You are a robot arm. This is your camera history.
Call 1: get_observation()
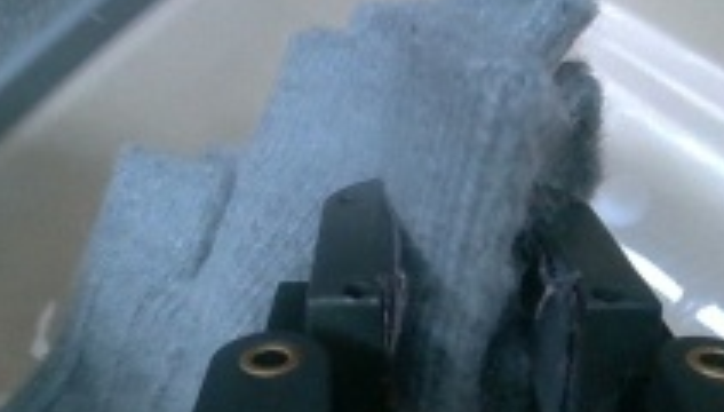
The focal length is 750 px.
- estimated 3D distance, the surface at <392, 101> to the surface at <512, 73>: 2.6 cm.
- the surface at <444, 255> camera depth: 9.1 cm.
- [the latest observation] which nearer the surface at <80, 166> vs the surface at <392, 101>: The surface at <392, 101>.
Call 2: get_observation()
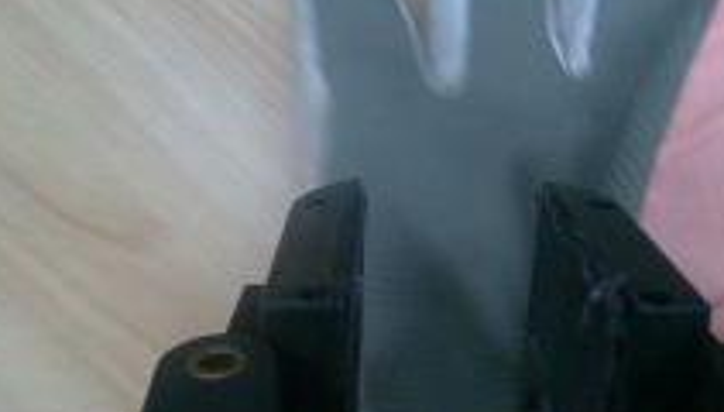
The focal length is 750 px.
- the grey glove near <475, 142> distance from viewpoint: 15.3 cm.
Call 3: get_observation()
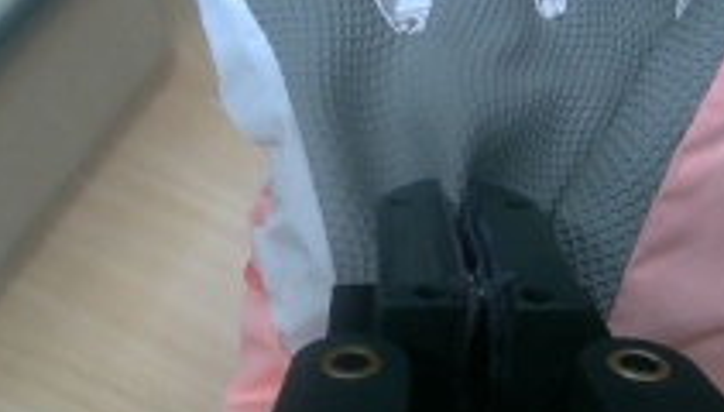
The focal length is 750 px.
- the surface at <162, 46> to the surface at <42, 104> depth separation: 6.0 cm.
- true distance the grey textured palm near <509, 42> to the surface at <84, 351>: 21.0 cm.
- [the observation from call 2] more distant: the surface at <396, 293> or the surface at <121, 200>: The surface at <121, 200>.
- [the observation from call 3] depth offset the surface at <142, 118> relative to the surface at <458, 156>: 20.9 cm.
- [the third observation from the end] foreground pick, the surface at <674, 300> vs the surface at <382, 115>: The surface at <382, 115>.
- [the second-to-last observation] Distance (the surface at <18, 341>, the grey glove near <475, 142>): 9.8 cm.
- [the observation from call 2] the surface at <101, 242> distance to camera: 15.2 cm.
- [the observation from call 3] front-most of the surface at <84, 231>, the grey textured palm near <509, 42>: The grey textured palm near <509, 42>.
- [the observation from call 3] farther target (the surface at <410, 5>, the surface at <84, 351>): The surface at <84, 351>.
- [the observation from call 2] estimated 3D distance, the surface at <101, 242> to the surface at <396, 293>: 6.3 cm.
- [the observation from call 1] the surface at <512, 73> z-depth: 9.2 cm.
